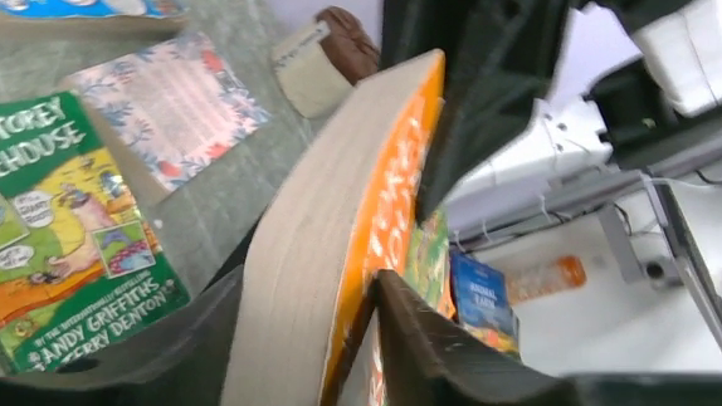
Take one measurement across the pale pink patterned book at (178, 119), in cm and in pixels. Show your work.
Real size ≈ 12.6 cm
Edge pixels: (130, 54), (210, 161)
Apparent size = √((210 − 130)² + (161 − 54)²) = 134 px
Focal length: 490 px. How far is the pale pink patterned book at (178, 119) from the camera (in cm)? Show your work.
Distance from the camera = focal length × real size / apparent size = 490 × 12.6 / 134 = 46.1 cm
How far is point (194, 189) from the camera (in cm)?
49.8
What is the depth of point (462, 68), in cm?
17.7
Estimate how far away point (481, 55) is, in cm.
17.4
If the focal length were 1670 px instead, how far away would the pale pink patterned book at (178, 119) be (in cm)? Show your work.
Distance from the camera = focal length × real size / apparent size = 1670 × 12.6 / 134 = 157.0 cm
